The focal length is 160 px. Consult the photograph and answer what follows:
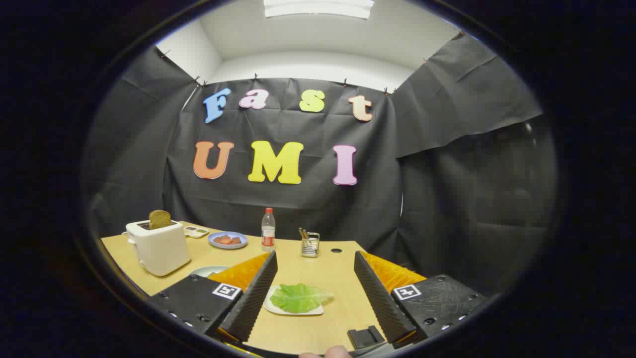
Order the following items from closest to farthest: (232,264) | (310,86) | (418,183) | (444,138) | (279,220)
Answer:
(232,264) < (444,138) < (418,183) < (279,220) < (310,86)

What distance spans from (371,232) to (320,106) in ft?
3.695

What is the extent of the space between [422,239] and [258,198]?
1060 mm

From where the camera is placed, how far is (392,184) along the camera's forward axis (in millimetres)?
1040

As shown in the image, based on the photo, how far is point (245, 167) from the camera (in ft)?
3.217

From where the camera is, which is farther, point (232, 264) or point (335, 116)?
point (335, 116)

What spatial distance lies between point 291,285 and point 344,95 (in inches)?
55.31

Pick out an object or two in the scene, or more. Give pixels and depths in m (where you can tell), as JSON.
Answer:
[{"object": "red cap", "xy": [269, 211], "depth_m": 0.684}, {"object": "small white tray", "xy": [315, 312]}, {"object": "pale plate", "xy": [208, 271], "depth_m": 0.316}, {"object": "white toaster", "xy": [158, 248]}]

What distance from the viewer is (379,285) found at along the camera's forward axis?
0.259ft

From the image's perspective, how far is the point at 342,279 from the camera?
0.431 metres

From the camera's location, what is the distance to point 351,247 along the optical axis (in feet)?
2.526

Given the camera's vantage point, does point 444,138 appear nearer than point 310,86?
Yes

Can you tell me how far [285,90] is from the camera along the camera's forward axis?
1.056m

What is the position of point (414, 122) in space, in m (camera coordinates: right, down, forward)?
(0.608, -0.449, 0.868)

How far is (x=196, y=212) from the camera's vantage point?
2.745 feet

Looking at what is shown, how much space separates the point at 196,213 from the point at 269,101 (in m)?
1.092

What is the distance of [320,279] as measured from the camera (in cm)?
42.8

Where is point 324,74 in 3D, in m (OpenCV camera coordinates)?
(0.014, -1.137, 1.157)
